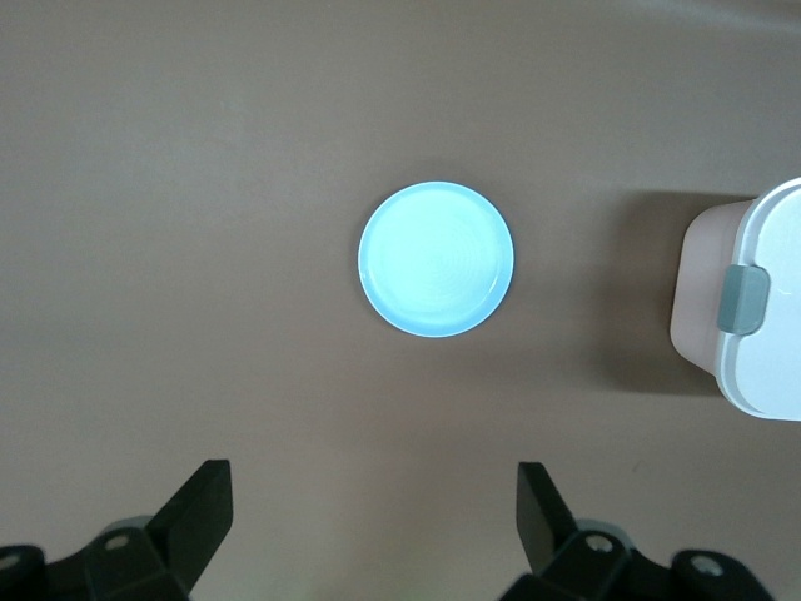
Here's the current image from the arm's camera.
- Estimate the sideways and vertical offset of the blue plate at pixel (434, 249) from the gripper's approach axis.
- 1.8 in to the right, then 3.6 in up
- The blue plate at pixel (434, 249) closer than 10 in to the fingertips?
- no
